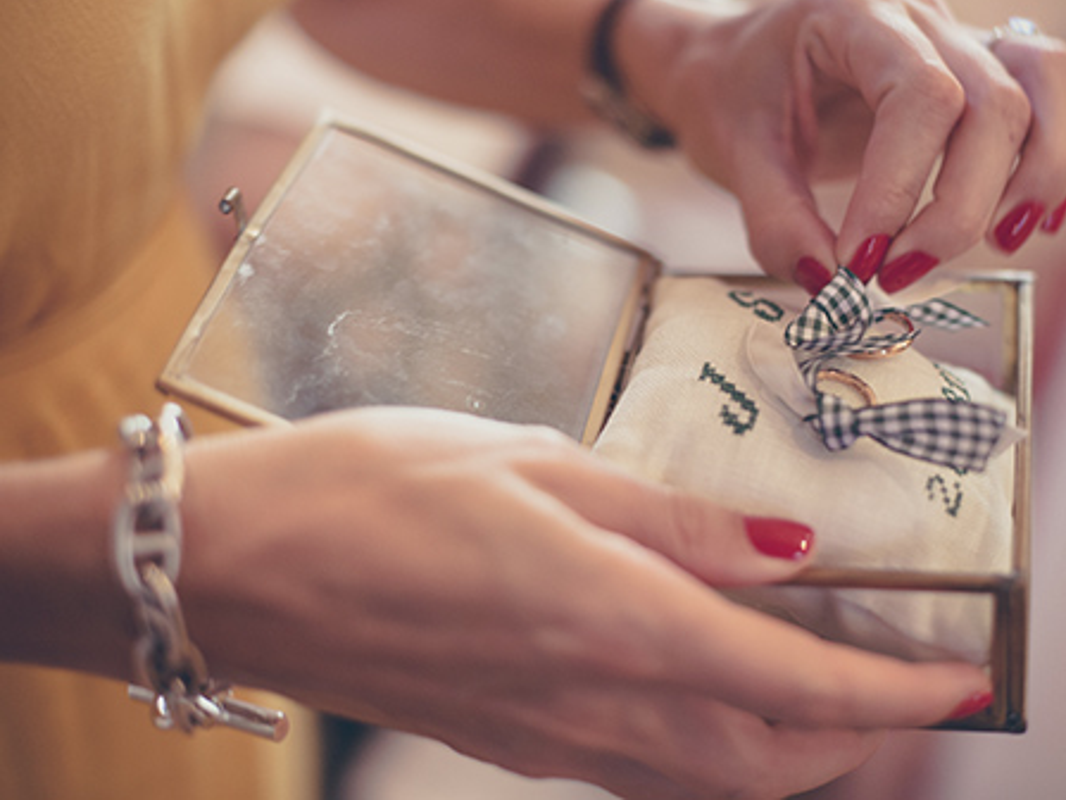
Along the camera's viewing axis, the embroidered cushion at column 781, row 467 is 0.286 meters out.
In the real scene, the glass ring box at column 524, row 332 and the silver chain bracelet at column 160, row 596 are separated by 0.105 meters, point to point.
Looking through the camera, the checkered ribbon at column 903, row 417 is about 0.281 meters away.
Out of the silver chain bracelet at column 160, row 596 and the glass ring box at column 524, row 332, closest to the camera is the silver chain bracelet.
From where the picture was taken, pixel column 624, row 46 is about 0.436 meters away.
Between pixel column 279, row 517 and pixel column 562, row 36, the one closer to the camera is pixel column 279, row 517.
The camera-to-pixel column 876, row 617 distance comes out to 0.281 meters.
